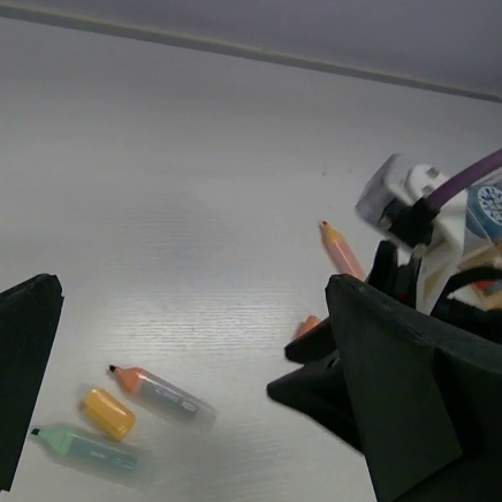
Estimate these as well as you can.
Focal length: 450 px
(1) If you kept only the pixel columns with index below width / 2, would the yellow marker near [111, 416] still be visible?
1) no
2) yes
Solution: 2
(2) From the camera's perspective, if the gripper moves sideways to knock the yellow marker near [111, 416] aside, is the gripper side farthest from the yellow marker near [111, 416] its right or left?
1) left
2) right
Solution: 2
